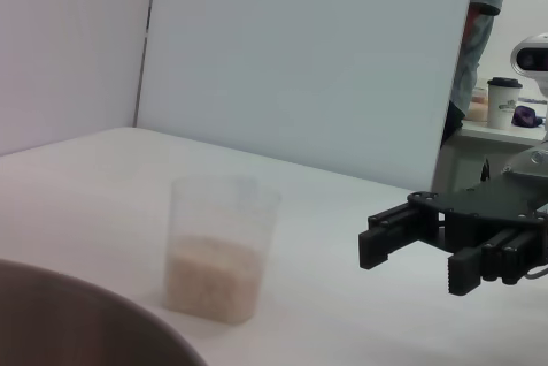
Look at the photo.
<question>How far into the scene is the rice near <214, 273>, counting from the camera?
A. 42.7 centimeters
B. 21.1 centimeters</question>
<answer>A.</answer>
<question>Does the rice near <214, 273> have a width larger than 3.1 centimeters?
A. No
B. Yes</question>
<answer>B.</answer>
